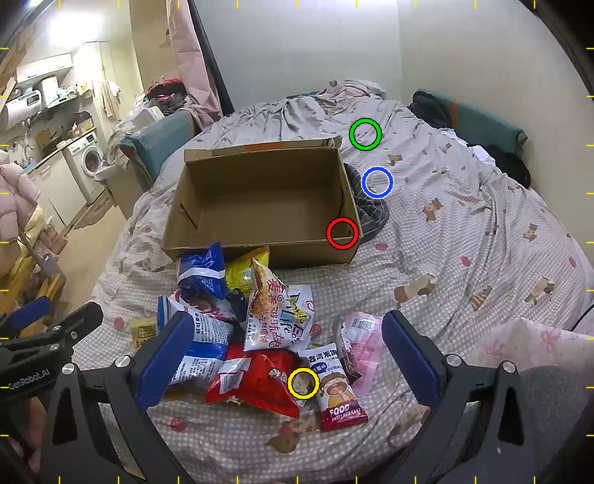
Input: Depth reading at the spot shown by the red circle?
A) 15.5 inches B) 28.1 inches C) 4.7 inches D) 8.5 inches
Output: A)
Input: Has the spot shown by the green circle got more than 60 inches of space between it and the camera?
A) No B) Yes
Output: A)
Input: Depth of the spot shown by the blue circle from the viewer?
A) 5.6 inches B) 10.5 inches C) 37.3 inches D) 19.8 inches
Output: D)
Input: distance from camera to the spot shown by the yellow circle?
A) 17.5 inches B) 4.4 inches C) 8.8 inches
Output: C)
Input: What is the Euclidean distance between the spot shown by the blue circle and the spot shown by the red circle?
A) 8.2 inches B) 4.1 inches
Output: A)
